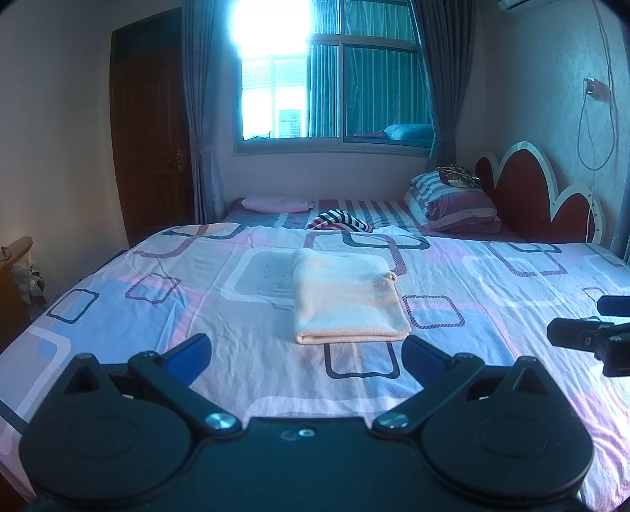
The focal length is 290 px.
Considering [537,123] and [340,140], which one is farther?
[340,140]

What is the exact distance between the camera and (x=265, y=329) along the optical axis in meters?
0.462

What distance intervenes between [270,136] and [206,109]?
0.594 meters

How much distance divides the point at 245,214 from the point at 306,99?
1102 mm

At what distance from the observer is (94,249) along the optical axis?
7.060ft

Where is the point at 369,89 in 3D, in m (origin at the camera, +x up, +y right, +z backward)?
(1.446, 0.492, -2.029)

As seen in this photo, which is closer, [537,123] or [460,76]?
[537,123]

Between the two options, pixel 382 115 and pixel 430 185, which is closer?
pixel 430 185

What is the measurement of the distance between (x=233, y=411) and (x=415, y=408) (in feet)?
1.009

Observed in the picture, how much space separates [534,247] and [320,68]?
2056 millimetres

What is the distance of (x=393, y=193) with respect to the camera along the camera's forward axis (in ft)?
7.367

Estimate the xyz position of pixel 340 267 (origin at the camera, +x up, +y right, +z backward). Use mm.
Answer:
(2, 61, -577)

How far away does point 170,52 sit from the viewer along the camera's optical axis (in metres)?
1.727

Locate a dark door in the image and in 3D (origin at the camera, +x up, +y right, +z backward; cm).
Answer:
[150,137], at (111.9, -135.5, -207.5)

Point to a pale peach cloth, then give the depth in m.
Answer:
[347, 299], 0.493 m

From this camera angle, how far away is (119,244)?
2448 millimetres

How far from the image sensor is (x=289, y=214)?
1.928 meters

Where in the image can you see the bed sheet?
(158, 315)

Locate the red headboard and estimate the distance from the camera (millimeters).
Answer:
(532, 196), 1355 millimeters

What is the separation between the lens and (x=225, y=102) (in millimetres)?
2012

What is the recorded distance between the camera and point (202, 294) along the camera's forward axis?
0.546 meters

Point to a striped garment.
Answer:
(341, 220)
